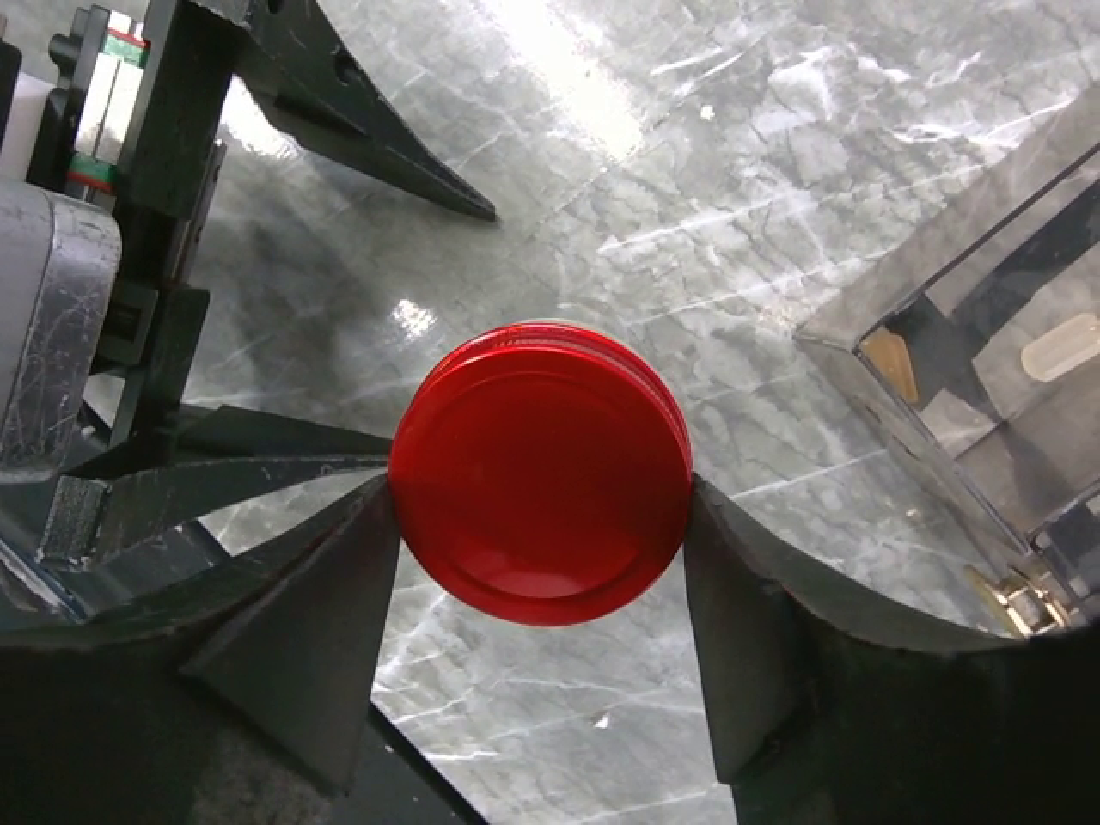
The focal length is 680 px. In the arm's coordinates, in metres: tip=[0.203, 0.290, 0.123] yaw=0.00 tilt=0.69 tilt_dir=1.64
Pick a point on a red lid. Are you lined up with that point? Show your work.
Red lid: pixel (540, 459)
Where the gripper would land if lowered vertically: (538, 493)
Gap right in the image ≈ 0.001 m
Gap up in the image ≈ 0.011 m
Image right, in the arm's axes = (cos(yaw), sin(yaw)) = (cos(0.00), sin(0.00)) = (1.000, 0.000)
Image up, in the arm's axes = (-sin(yaw), cos(yaw)) = (0.000, 1.000)
Move = gap right × image right + gap up × image up = 0.001 × (1.000, 0.000) + 0.011 × (0.000, 1.000) = (0.001, 0.011) m
Goal = tip + move = (0.203, 0.290) + (0.001, 0.011) = (0.204, 0.301) m
Length of the move = √(0.001² + 0.011²) = 0.011 m
Lined up (within 0.02 m)? 0.011 < 0.02, so yes
